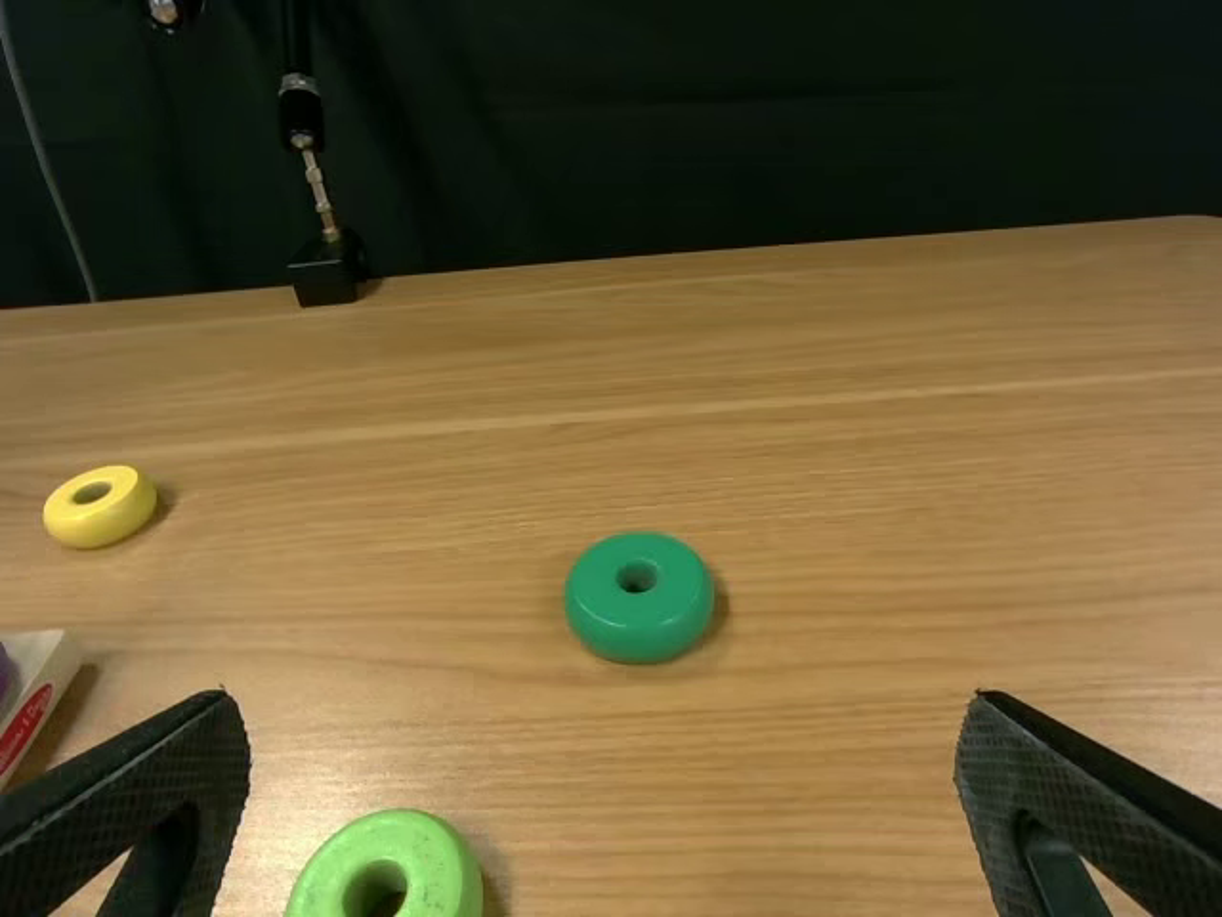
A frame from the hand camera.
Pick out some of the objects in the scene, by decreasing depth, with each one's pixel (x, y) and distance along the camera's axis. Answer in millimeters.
- yellow ring: [105, 505], 357 mm
- dark green ring: [631, 597], 278 mm
- light green ring: [442, 874], 202 mm

